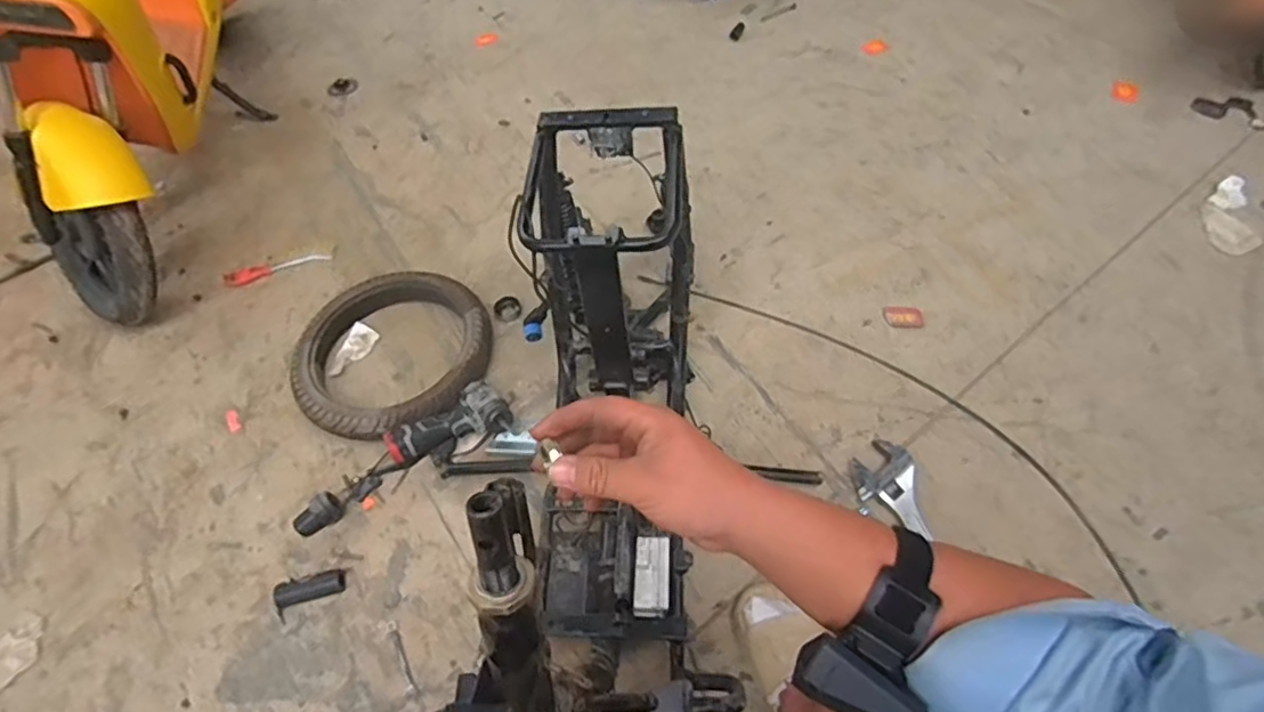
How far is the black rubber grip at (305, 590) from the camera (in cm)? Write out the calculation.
Opposite edges: (272, 599), (346, 576)
Actual size across the view ≈ 11.6 cm
Apparent size = √((346 − 272)² + (599 − 576)²) = 77 px
Focal length ≈ 680 px
Distance from the camera = focal length × actual size / apparent size = 680 × 11.6 / 77 = 102.4 cm
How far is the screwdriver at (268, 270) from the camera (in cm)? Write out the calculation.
Opposite edges: (224, 283), (329, 253)
Actual size across the view ≈ 23.7 cm
Apparent size = √((329 − 224)² + (283 − 253)²) = 109 px
Distance from the camera = focal length × actual size / apparent size = 680 × 23.7 / 109 = 147.9 cm
